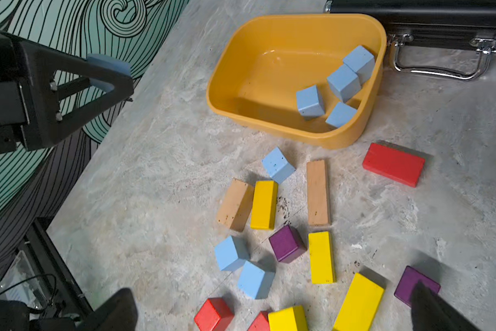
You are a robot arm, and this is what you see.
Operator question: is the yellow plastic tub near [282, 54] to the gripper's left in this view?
No

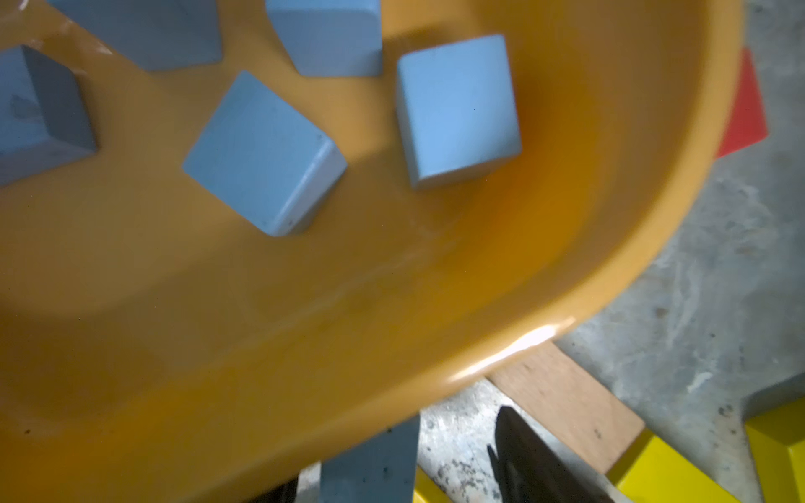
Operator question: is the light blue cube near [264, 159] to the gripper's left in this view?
Yes

